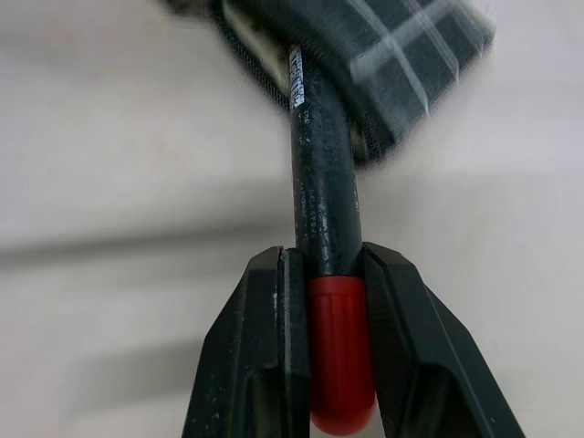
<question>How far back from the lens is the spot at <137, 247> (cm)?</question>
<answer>10.9 centimetres.</answer>
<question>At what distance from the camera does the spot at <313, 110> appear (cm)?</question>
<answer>10.2 centimetres.</answer>
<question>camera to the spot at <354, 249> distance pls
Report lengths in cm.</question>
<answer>8.7 centimetres.</answer>
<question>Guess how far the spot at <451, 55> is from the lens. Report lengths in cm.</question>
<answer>15.2 centimetres.</answer>
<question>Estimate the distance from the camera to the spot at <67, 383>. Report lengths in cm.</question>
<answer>9.6 centimetres.</answer>
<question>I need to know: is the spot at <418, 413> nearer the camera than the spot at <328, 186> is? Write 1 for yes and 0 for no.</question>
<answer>1</answer>
